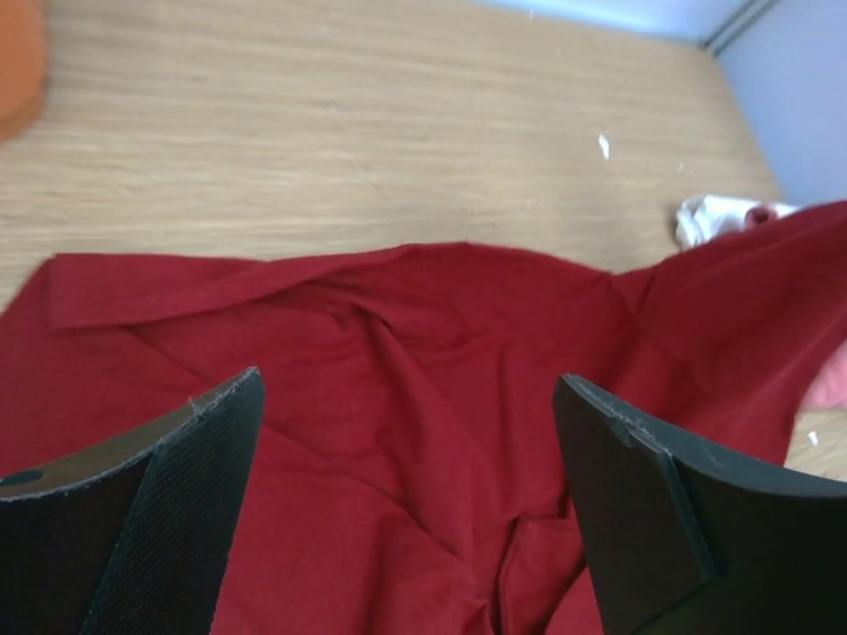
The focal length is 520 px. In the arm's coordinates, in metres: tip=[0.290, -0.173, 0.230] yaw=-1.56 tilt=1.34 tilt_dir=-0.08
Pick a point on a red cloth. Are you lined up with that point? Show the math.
Red cloth: pixel (406, 509)
Spot straight below the gripper: (292, 483)
Gap right in the picture ≈ 0.073 m
Gap up in the picture ≈ -0.014 m
Picture right, in the arm's axes = (cos(yaw), sin(yaw)) = (cos(-1.56), sin(-1.56)) = (0.011, -1.000)
Picture up, in the arm's axes = (-sin(yaw), cos(yaw)) = (1.000, 0.011)
Move = gap right × picture right + gap up × picture up = 0.073 × (0.011, -1.000) + (-0.014) × (1.000, 0.011) = (-0.013, -0.073) m
New position = tip + move = (0.290, -0.173) + (-0.013, -0.073) = (0.277, -0.246) m
Distance to move = √((-0.013)² + (-0.073)²) = 0.074 m
Lined up (within 0.02 m)? 0.074 ≥ 0.02, so no
